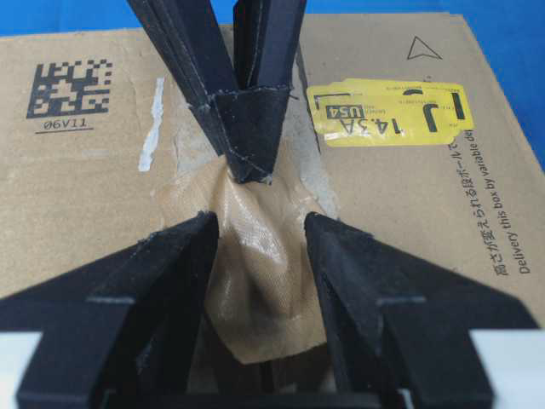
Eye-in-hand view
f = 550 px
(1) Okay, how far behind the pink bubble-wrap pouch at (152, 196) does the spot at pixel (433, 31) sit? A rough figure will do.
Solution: Not found.
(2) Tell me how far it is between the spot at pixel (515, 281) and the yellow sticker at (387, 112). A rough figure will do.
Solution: 7 cm.
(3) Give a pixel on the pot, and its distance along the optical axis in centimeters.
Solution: Not in view.
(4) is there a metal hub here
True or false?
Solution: False.
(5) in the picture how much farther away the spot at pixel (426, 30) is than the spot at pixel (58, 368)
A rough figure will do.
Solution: 17 cm.
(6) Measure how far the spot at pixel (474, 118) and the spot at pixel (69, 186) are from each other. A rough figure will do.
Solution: 15 cm.
